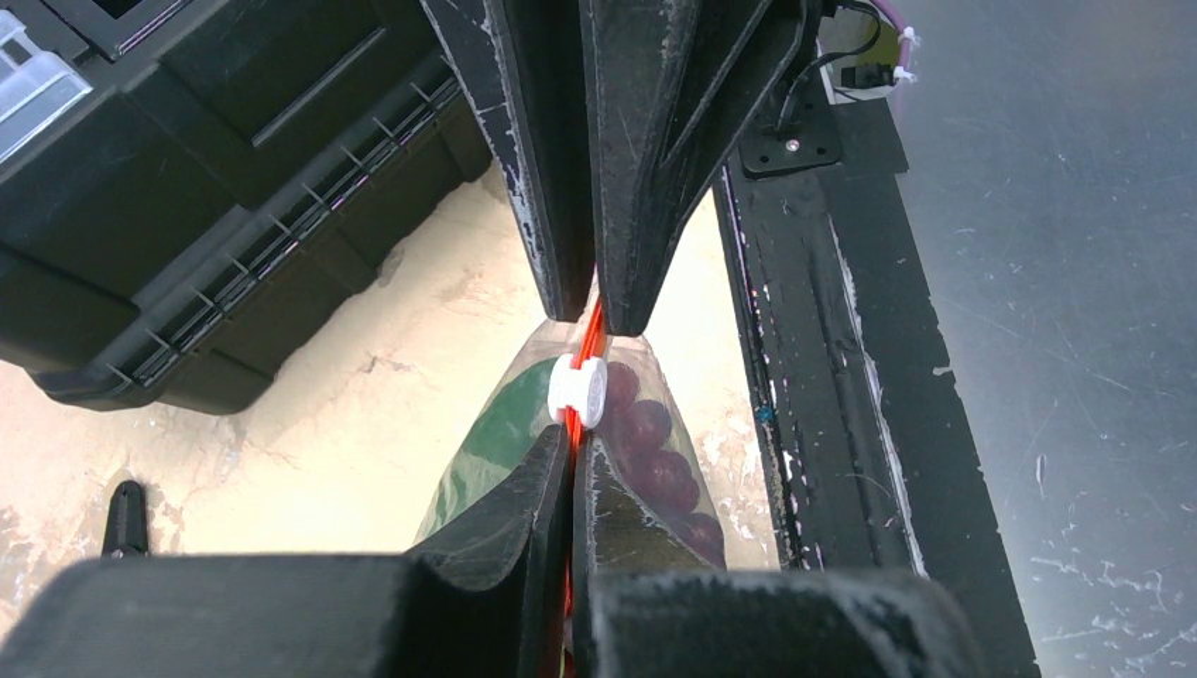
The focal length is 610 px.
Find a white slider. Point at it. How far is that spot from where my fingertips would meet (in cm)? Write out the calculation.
Where the fingertips would meet: at (576, 442), depth ≈ 14.8 cm
White slider: at (575, 384), depth ≈ 13.4 cm
Ahead = object depth - fingertip depth = 13.4 - 14.8 = -1.4 cm
Right of the fingertips ≈ 0.0 cm
Down from the fingertips ≈ -1.5 cm
Distance = √(ahead² + right² + down²) = √((-1.4)² + 0.0² + (-1.5)²) = 2.1 cm
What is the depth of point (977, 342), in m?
0.377
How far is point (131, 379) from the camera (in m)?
0.314
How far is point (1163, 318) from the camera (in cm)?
36.9
